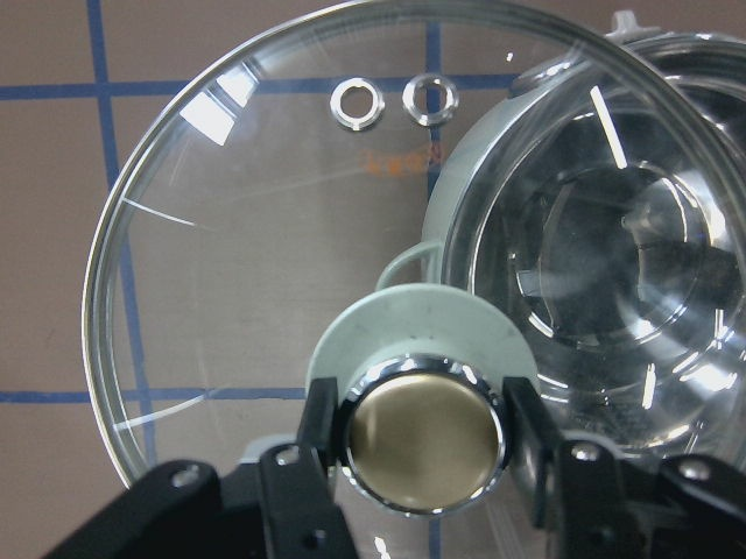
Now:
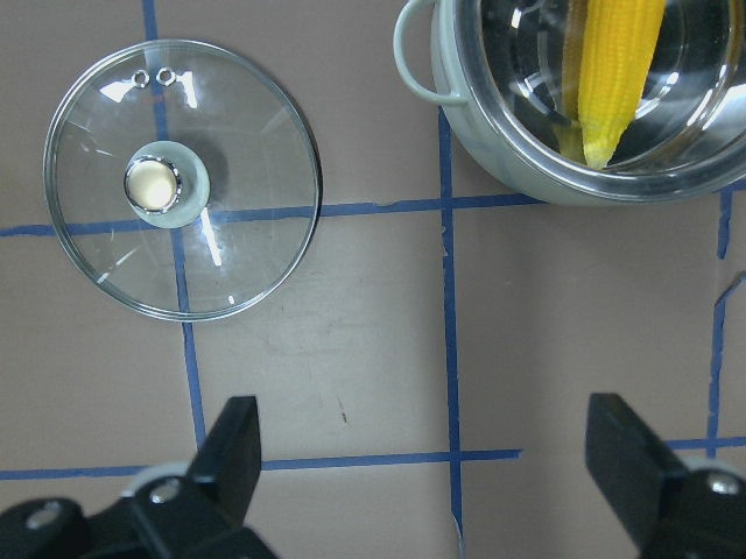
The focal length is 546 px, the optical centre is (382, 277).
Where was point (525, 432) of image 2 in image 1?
out of view
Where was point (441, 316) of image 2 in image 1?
hidden
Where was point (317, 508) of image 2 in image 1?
out of view
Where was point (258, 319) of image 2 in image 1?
hidden
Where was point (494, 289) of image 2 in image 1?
hidden
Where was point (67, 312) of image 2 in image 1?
[27, 478]
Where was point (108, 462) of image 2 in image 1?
out of view
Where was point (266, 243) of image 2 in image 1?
[239, 423]
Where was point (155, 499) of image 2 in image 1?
on the gripper
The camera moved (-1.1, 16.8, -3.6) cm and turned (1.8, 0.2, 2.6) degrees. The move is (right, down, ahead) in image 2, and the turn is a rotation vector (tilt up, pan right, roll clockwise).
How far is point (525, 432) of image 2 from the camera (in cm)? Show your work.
Match in image 1: out of view, so can't triangulate
Depth ≈ 50.5 cm
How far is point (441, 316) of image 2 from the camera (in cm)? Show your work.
Match in image 1: hidden, so can't triangulate
Depth ≈ 48.7 cm
